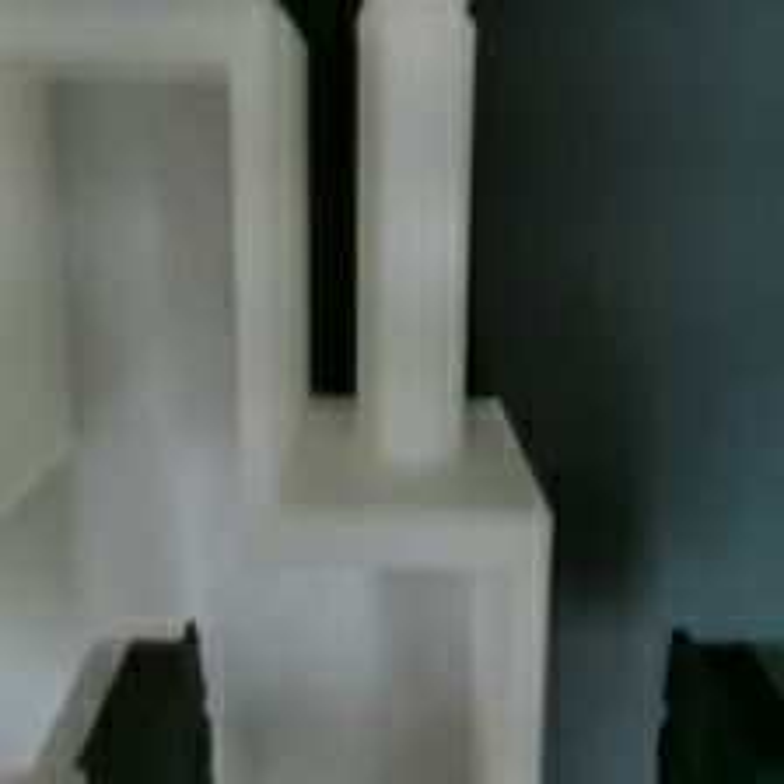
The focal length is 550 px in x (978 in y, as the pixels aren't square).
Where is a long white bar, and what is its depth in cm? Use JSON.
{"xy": [414, 57], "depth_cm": 6.5}
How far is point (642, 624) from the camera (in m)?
0.097
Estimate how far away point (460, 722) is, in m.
0.093
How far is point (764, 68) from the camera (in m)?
0.085
